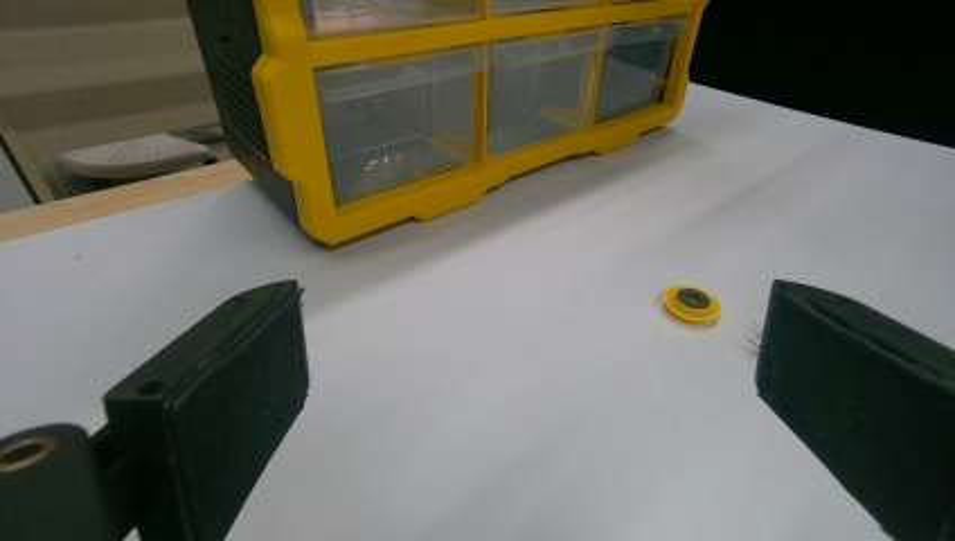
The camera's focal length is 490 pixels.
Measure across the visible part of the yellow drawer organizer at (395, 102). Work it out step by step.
Actual size ≈ 38.6 cm
Edge pixels: (224, 122), (665, 122)
Size in pixels = 665 − 224 = 441 px
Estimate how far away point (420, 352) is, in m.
0.238
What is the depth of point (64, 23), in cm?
96.1
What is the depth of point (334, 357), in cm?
23.4
